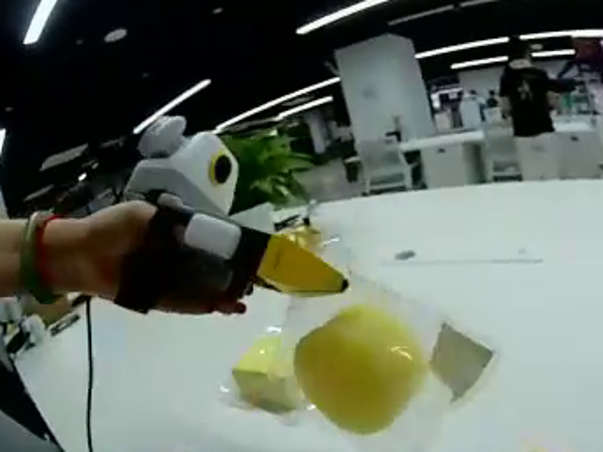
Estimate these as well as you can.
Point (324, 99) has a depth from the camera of 5.54m.
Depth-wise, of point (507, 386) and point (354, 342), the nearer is point (354, 342).
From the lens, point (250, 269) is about 0.22m away.
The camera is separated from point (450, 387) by 0.17m.
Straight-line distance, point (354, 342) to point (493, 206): 0.76m.
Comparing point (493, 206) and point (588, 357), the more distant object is point (493, 206).
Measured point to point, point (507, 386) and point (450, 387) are 0.15m apart.
